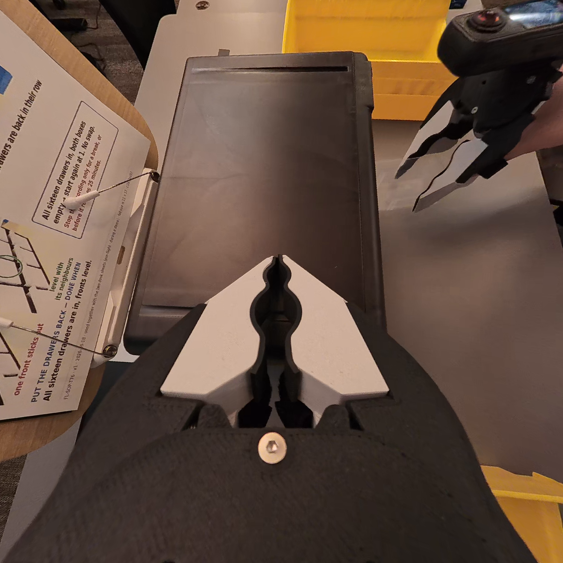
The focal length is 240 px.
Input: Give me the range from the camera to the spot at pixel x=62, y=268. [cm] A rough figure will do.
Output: The spot at pixel x=62, y=268 has a depth from the camera of 20 centimetres.
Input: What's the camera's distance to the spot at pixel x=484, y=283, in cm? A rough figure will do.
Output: The camera sees the spot at pixel x=484, y=283 at a depth of 36 centimetres.
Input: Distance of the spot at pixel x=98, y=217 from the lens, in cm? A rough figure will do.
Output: The spot at pixel x=98, y=217 is at a depth of 23 centimetres.
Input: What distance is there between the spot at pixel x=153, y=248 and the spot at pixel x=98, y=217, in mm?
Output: As the crow flies, the spot at pixel x=153, y=248 to the spot at pixel x=98, y=217 is 116 millimetres.
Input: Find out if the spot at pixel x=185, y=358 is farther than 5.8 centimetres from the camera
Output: Yep
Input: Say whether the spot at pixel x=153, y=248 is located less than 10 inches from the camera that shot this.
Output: Yep
